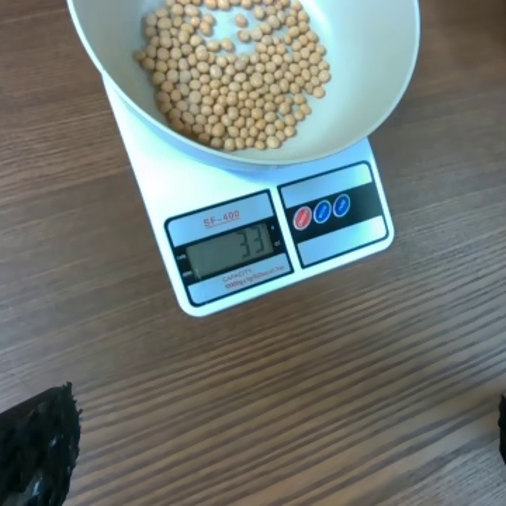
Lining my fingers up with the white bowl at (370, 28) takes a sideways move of 4.1 centimetres to the right.
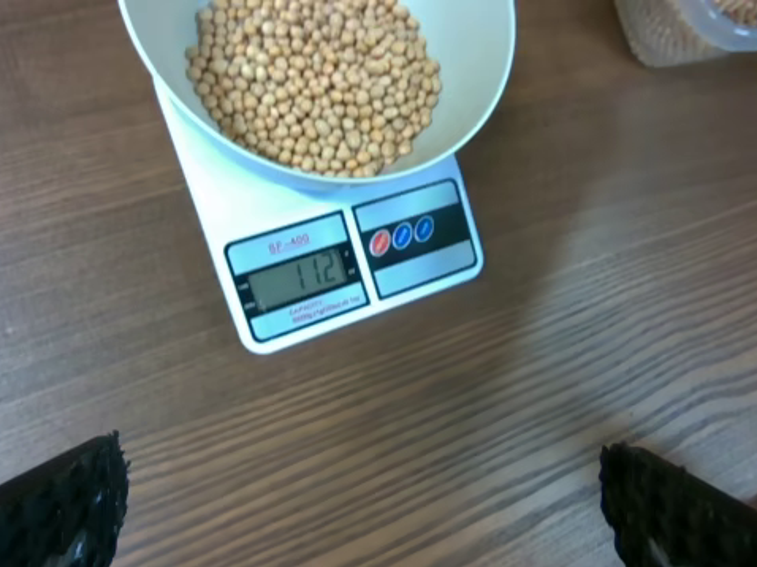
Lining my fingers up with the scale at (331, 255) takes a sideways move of 2.5 centimetres to the left.
